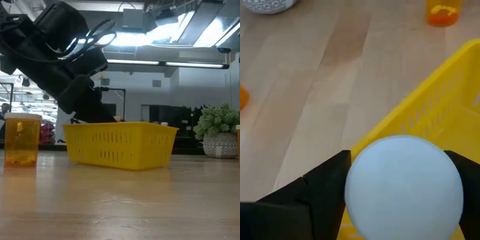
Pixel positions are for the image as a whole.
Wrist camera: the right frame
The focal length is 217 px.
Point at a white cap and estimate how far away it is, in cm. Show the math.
Position in the image: (403, 187)
Endpoints: (344, 187), (463, 187)
Apparent size = 463 - 344 = 119 px
Real size ≈ 4.3 cm
Depth = focal length · real size / apparent size = 217 · 4.3 / 119 = 7.8 cm
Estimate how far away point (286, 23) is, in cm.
30.4
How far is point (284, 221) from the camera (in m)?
0.04
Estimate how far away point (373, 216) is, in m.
0.07
